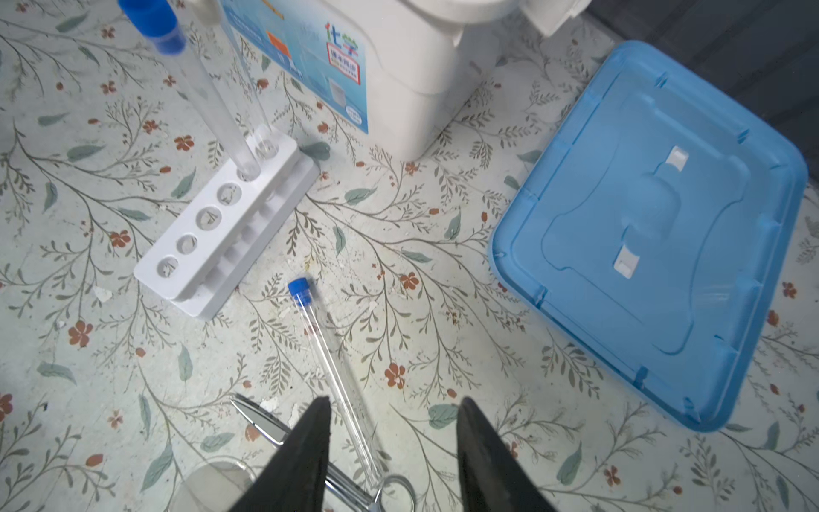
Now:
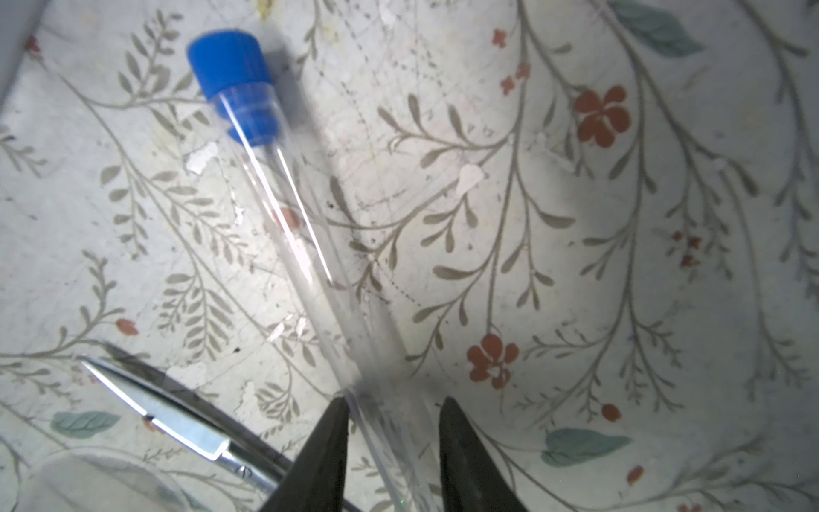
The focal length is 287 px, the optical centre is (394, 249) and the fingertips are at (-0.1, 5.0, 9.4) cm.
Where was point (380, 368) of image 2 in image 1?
[350, 387]
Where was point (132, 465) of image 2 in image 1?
[234, 465]
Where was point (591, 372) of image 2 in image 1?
[436, 373]
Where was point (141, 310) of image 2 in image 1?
[254, 375]
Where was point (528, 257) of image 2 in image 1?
[398, 329]
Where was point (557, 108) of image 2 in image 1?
[395, 281]
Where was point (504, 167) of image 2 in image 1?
[383, 300]
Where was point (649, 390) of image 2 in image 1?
[463, 378]
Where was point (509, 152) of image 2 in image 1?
[383, 295]
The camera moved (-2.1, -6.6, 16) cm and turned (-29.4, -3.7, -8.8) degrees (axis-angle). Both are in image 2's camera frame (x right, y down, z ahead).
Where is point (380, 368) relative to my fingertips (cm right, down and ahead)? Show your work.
Same point in image 1: (350, 387)
Lens distortion: small
With the camera's turn undone = (350, 387) rotated by (29.4, 3.7, 8.8) degrees = (365, 224)
Shift in y = 224 − 368 = -144 px
Pixels from centre = 224 − 249 = -25 px
Depth = (focal length × move down − pixels from centre × move ahead) / shift = (287 × (-6.6) − (-25) × 16) / (-144) = (-1894.2 − (-400)) / (-144) = -1494.2 / (-144) = 10.4 cm
Right of the camera ≈ -0.5 cm
Down from the camera ≈ 4.0 cm
From the fingertips = (right, down, depth) − fingertips = (-0.5, 4.0, 10.4) − (-0.1, 5.0, 9.4) = (-0.4, -1.0, 1.0) cm
Would closing now pinch that exact spot? maybe
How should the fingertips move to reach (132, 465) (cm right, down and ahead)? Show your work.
Same point in image 1: (234, 465)
Lens distortion: small
With the camera's turn undone = (234, 465) rotated by (29.4, 3.7, 8.8) degrees = (269, 266)
Shift in y = 266 − 465 = -199 px
Pixels from centre = 266 − 249 = 17 px
Depth = (focal length × move down − pixels from centre × move ahead) / shift = (287 × (-6.6) − 17 × 16) / (-199) = (-1894.2 − 272) / (-199) = -2166.2 / (-199) = 10.9 cm
Right of the camera ≈ -10.0 cm
Down from the camera ≈ 7.7 cm
From the fingertips = (right, down, depth) − fingertips = (-10.0, 7.7, 10.9) − (-0.1, 5.0, 9.4) = (-9.9, 2.7, 1.5) cm
Would closing now pinch that exact spot? no
